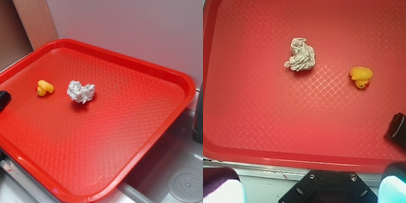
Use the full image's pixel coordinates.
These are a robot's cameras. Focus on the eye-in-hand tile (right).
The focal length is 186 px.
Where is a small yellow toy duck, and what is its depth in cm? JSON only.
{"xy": [361, 76], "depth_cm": 27.4}
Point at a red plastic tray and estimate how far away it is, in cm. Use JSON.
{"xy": [319, 143], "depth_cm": 27.9}
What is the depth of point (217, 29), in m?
0.301
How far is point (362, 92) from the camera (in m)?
0.287
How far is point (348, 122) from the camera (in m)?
0.282
